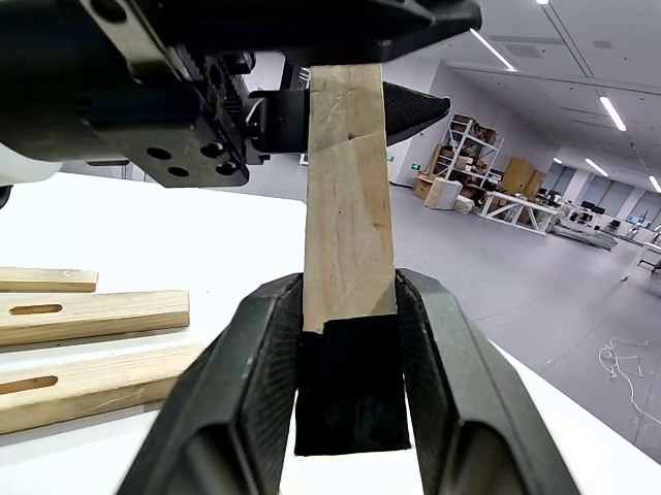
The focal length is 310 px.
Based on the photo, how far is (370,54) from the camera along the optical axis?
0.268 feet

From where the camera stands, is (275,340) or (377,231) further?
(377,231)

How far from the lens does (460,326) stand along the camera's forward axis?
6.7cm

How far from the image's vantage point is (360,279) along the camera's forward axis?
0.319 feet

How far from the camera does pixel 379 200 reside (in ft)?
0.350

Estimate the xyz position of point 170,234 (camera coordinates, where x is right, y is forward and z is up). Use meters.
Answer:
(-0.263, 0.477, 0.042)

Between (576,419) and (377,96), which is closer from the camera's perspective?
(377,96)

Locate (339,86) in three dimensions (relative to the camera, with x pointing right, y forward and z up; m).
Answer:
(-0.002, 0.121, 0.068)

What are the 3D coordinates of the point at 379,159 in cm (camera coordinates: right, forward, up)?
(1.3, 11.2, 3.7)

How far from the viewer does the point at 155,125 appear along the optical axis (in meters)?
0.090

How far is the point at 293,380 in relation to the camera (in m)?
0.085

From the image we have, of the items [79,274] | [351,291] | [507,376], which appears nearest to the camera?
[507,376]

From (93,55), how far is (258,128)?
0.215 feet

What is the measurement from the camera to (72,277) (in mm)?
309

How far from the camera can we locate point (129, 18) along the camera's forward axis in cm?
6.9

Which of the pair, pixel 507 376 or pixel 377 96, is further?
pixel 377 96

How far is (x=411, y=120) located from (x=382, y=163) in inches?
1.64

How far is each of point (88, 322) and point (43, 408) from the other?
0.294 ft

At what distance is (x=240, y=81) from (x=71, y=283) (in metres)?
0.295

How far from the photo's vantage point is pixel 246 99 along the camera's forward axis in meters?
0.141

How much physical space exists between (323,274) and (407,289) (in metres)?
0.028

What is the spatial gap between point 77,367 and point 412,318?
0.820ft

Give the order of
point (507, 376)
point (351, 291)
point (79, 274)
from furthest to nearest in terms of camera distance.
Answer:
point (79, 274)
point (351, 291)
point (507, 376)
